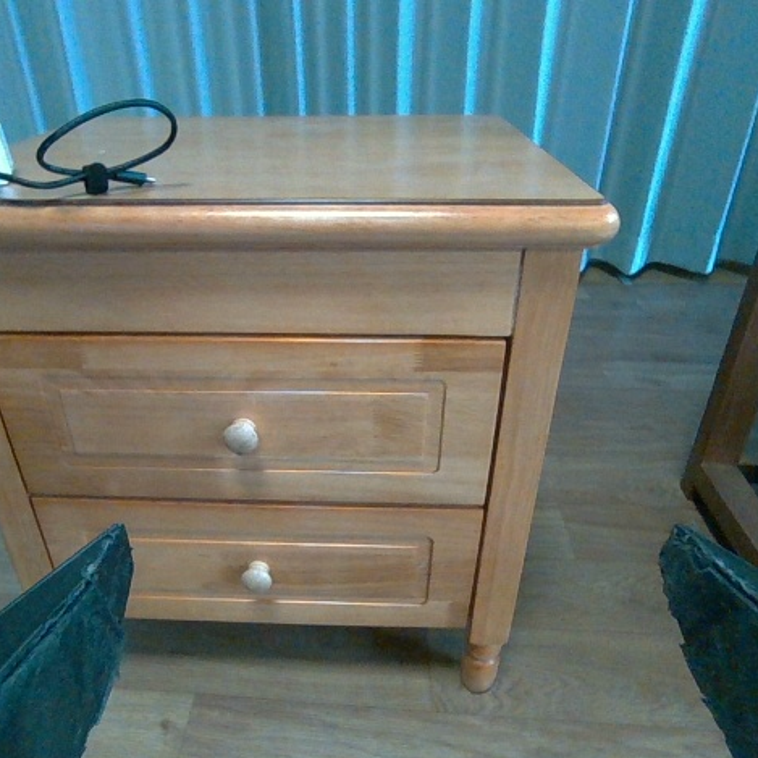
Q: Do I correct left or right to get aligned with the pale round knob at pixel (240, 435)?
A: left
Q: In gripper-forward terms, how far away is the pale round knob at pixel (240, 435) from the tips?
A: approximately 12.1 in
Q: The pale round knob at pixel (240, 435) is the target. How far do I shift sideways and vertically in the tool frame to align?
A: 3.0 in left / 7.3 in down
